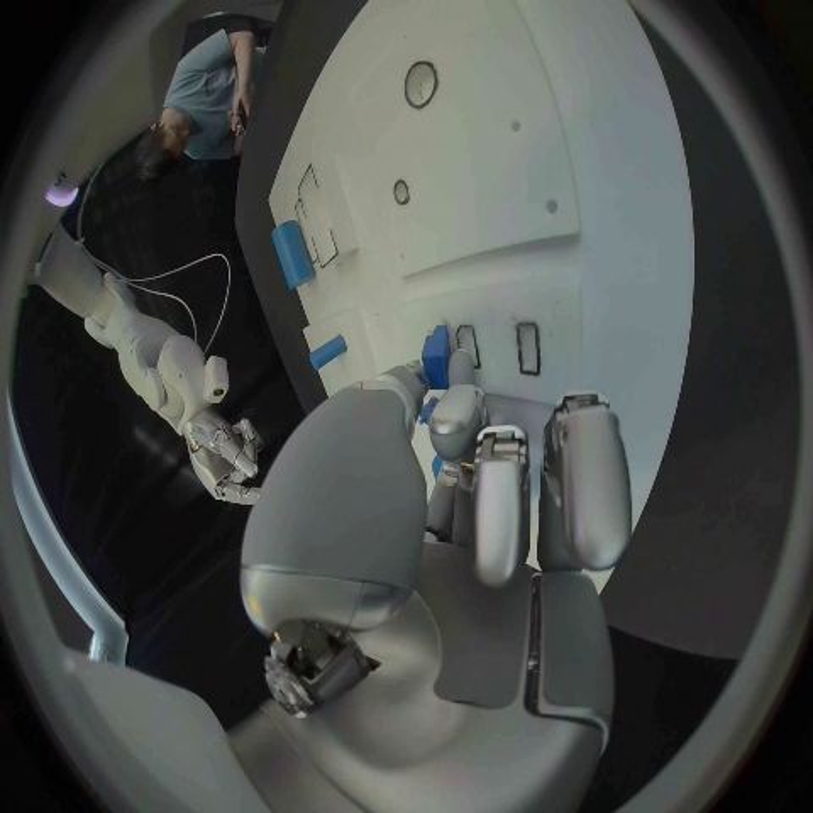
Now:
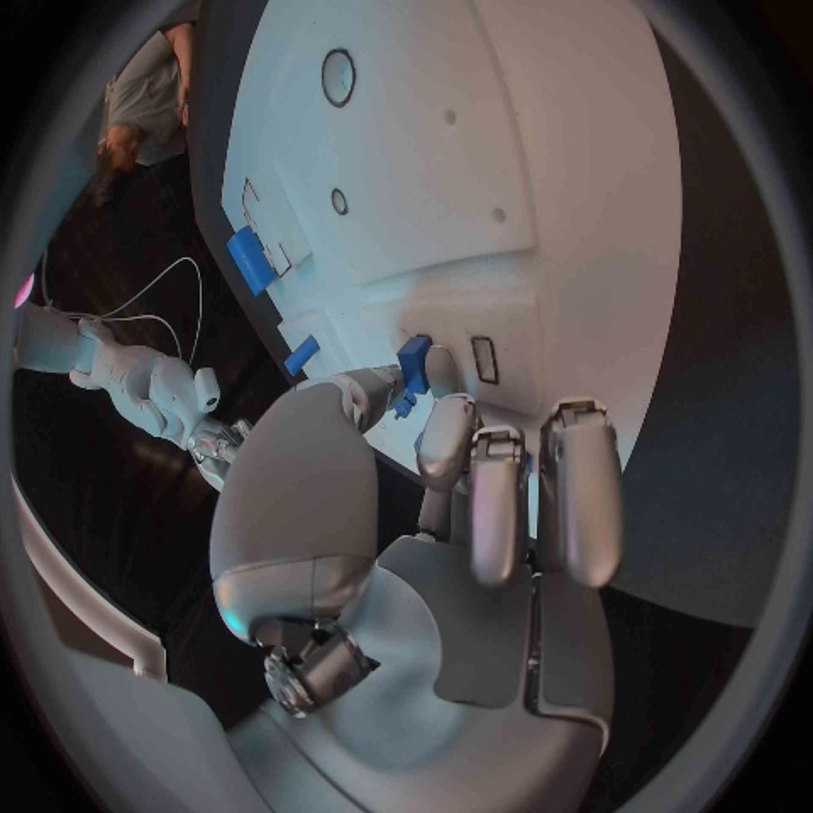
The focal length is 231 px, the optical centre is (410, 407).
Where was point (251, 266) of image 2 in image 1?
[291, 258]
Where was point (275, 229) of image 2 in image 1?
[328, 215]
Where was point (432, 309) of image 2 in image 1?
[480, 296]
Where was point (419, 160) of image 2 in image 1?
[485, 157]
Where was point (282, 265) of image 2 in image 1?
[327, 253]
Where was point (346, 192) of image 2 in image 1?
[410, 183]
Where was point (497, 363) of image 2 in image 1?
[540, 351]
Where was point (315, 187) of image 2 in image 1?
[379, 178]
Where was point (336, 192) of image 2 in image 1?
[400, 183]
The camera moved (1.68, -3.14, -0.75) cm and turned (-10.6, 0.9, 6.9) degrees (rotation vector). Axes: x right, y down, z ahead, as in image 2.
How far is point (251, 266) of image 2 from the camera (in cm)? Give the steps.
Same point in image 1: (291, 258)
Lens distortion: too large to triangulate
Estimated depth ≈ 18.5 cm
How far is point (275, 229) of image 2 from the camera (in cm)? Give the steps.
Same point in image 1: (328, 215)
Lens distortion: too large to triangulate
Estimated depth ≈ 13.0 cm
